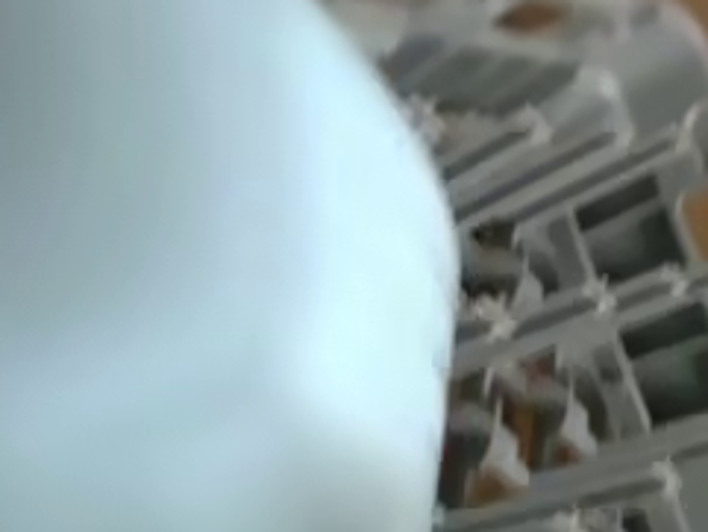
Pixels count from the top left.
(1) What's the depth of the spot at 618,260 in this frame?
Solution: 42.5 cm
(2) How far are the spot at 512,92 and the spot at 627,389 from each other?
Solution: 13.6 cm
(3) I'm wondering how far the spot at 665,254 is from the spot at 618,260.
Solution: 2.2 cm
